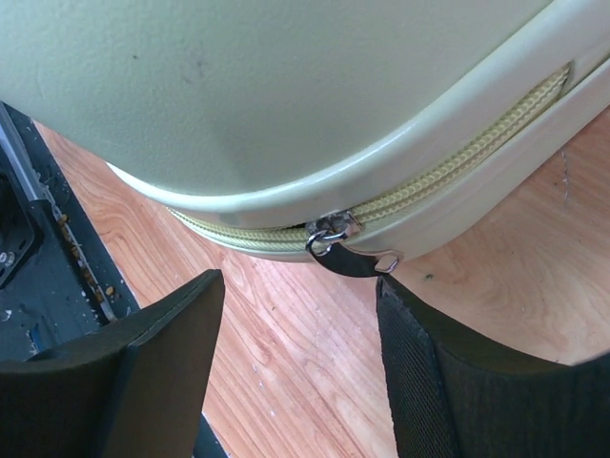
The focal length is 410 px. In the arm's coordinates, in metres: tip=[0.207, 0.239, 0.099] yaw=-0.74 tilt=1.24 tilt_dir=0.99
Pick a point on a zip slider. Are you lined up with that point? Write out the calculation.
Zip slider: at (331, 240)
Going straight down, the gripper lands at: (368, 310)
Offset right in the picture ~ 0.025 m, after correcting for the viewing angle (in raw pixels, the point is left of the landing spot)
Offset up in the picture ~ 0.004 m
Picture right, in the arm's axes = (cos(yaw), sin(yaw)) = (cos(-0.74), sin(-0.74)) = (0.738, -0.674)
Picture up, in the arm's axes = (-sin(yaw), cos(yaw)) = (0.674, 0.738)
Move = offset right * picture right + offset up * picture up = 0.025 * (0.738, -0.674) + 0.004 * (0.674, 0.738) = (0.021, -0.014) m
Target = tip + move = (0.207, 0.239) + (0.021, -0.014) = (0.228, 0.225) m
Distance to move = sqrt(0.021**2 + (-0.014)**2) = 0.025 m
Lined up (within 0.02 m)? 0.025 >= 0.02, so no
